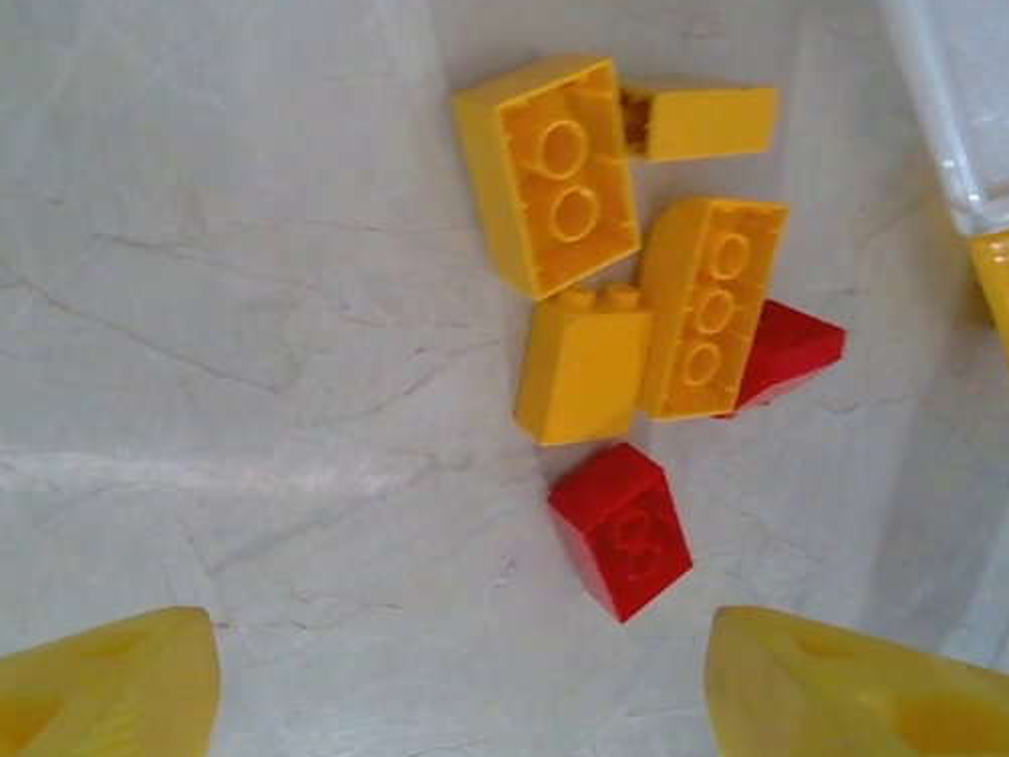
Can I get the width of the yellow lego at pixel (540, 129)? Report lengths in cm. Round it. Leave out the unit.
4
